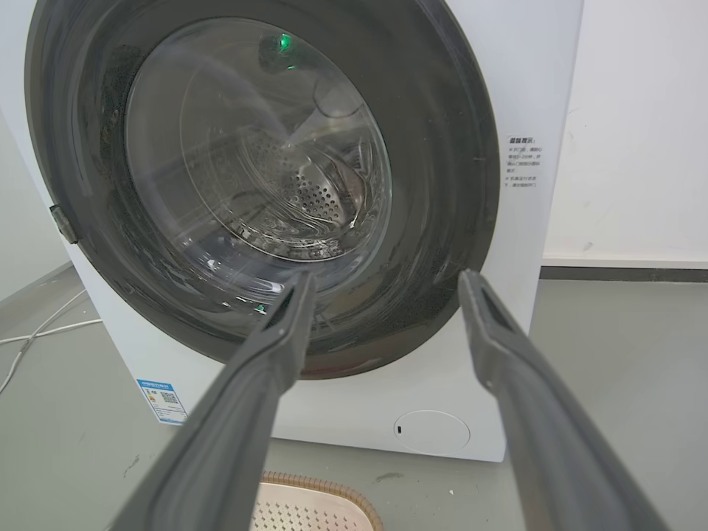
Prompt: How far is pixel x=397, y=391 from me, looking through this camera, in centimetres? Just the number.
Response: 51.9

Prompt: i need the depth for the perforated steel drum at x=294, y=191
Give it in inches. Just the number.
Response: 17.7

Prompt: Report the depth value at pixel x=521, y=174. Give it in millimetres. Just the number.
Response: 330

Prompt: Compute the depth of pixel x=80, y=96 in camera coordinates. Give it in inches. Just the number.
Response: 14.9

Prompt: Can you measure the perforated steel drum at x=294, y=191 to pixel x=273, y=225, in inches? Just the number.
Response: 2.4

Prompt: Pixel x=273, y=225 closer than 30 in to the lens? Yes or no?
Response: Yes.

